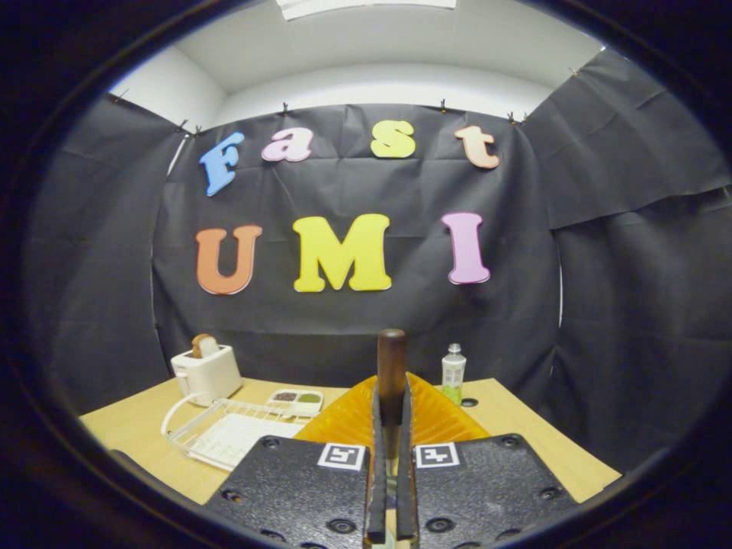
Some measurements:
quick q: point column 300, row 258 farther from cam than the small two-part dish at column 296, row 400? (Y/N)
Y

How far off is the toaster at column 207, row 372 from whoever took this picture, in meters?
Roughly 0.495 meters.

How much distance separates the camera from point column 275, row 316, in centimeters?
It's about 84.7 centimeters away.

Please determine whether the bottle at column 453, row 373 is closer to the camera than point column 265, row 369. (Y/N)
Y

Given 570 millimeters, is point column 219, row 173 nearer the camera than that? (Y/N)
N

